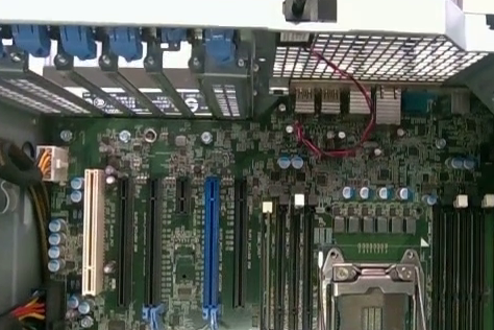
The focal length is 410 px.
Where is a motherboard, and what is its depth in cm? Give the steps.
Pixel: (207, 239)
Opposite edges: (51, 271), (439, 234)
Size in pixels = √((439 − 51)² + (271 − 234)²) = 390 px
Actual size ≈ 27.8 cm
Distance = focal length × actual size ÷ size in pixels = 410 × 27.8 ÷ 390 = 29.2 cm
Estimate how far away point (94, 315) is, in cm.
29.4
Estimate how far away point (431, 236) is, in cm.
30.3
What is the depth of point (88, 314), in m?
0.294
